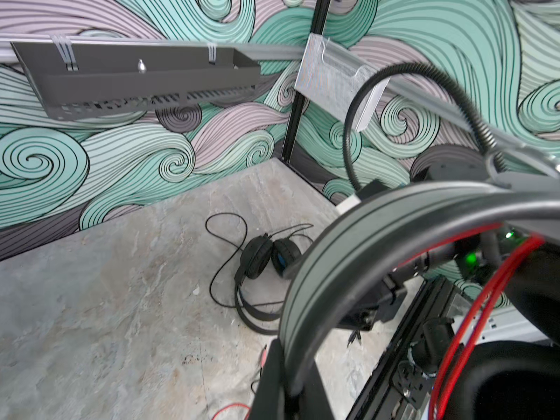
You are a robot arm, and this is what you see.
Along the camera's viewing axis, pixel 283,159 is 107 cm out.
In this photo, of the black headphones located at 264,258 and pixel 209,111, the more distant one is pixel 209,111.
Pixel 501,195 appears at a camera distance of 6 cm.
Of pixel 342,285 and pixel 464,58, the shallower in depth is pixel 342,285.
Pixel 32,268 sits 53 cm from the camera.
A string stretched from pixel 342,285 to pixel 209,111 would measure 75 cm.
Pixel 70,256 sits 57 cm from the camera.
